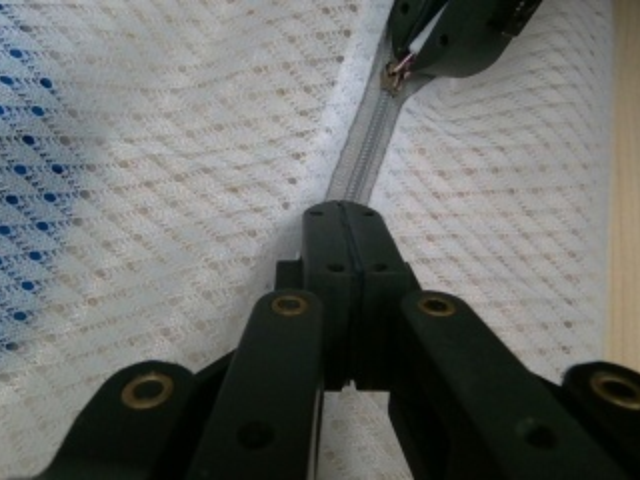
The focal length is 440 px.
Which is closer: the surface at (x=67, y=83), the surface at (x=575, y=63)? The surface at (x=67, y=83).
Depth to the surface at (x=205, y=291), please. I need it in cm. About 10.6 centimetres.
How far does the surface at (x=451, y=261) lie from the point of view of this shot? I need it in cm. About 12.2 centimetres.
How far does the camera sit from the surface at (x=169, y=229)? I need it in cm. About 10.8 centimetres.
